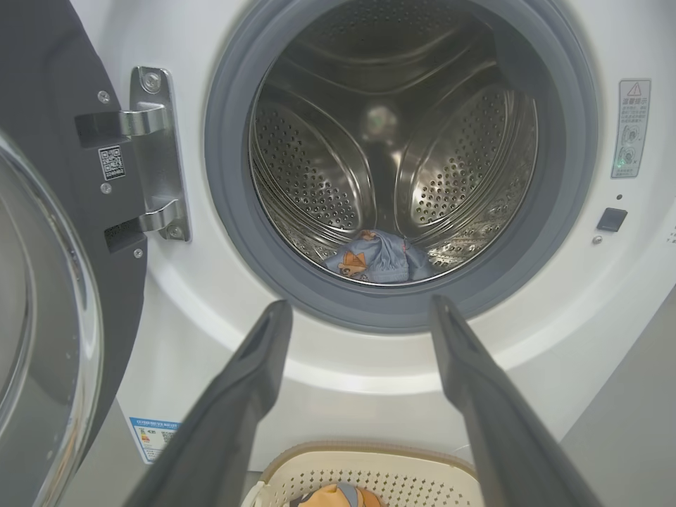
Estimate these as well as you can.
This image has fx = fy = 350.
Operator: The spot at (x=425, y=343) — depth? Use cm. A rough figure will do.
Robot: about 37 cm
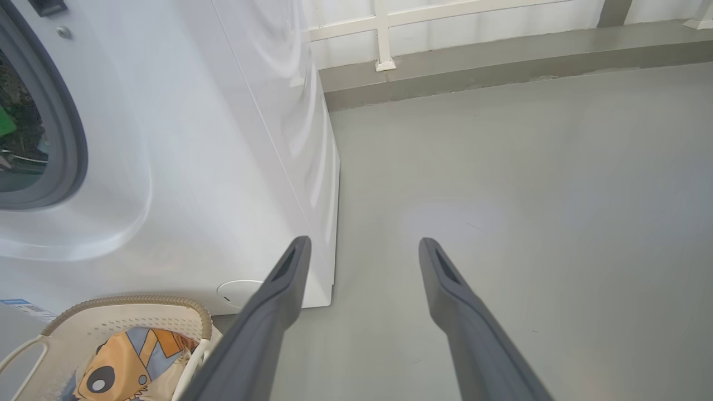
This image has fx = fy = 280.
Operator: The spot at (x=614, y=155) — depth? Use cm. A rough figure will do.
Robot: about 56 cm
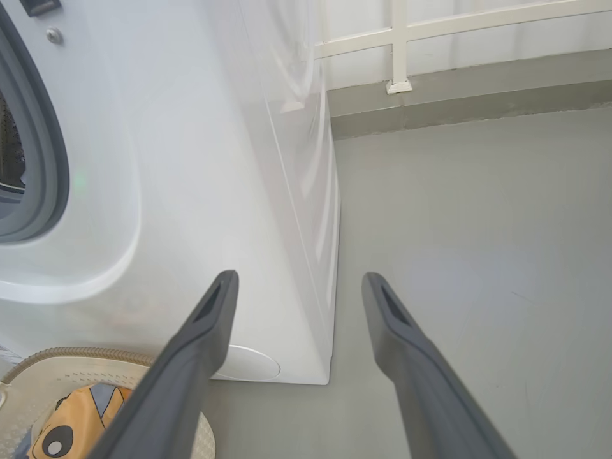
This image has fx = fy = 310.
Operator: The spot at (x=341, y=20) — depth? Use cm. A rough figure will do.
Robot: about 74 cm
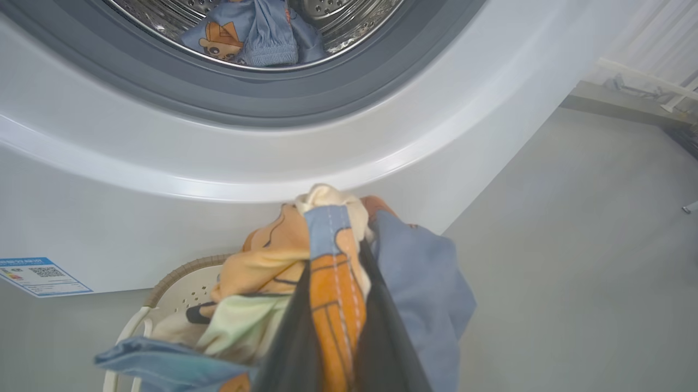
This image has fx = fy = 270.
Operator: The spot at (x=58, y=224) — depth? Use cm. A rough figure will do.
Robot: about 22 cm
